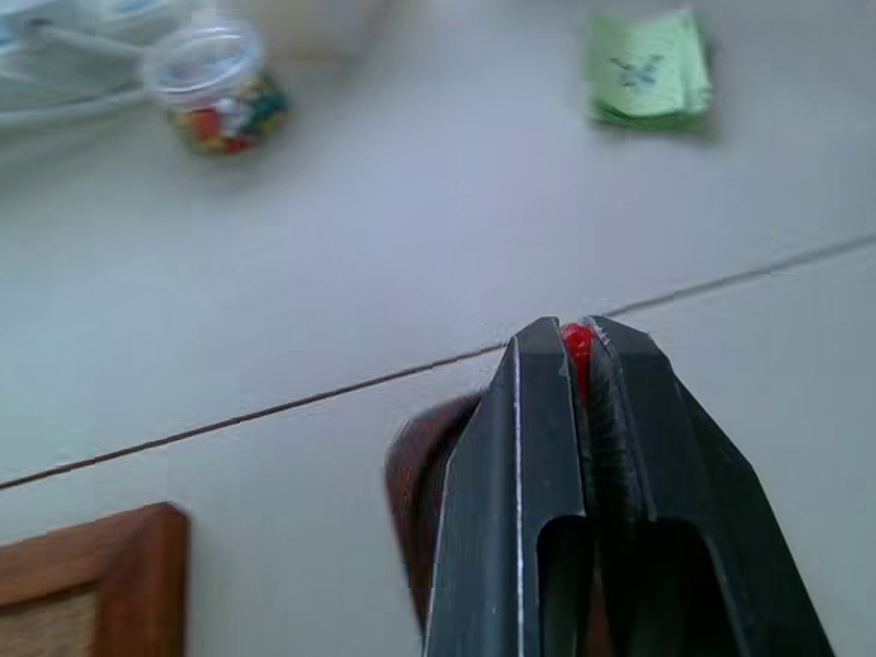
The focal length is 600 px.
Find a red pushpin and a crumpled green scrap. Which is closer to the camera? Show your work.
Red pushpin: at (578, 341), depth ≈ 8.8 cm
Crumpled green scrap: at (652, 70), depth ≈ 28.9 cm
Comparison: 8.8 < 28.9
Answer: red pushpin
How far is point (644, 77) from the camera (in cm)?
28.8
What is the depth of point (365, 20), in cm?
34.4
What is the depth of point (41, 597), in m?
0.17
